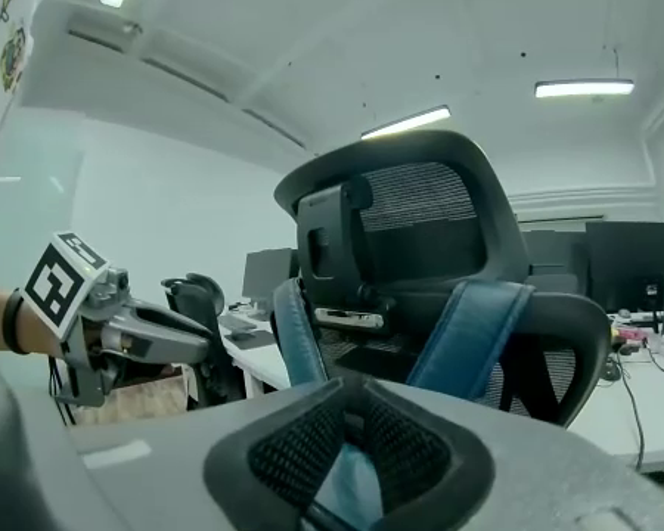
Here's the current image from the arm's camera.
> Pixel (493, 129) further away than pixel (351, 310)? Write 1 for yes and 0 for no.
1
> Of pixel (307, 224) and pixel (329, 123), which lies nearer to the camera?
pixel (307, 224)
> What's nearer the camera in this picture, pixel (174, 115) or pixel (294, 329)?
pixel (294, 329)
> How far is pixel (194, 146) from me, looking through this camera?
2.19m
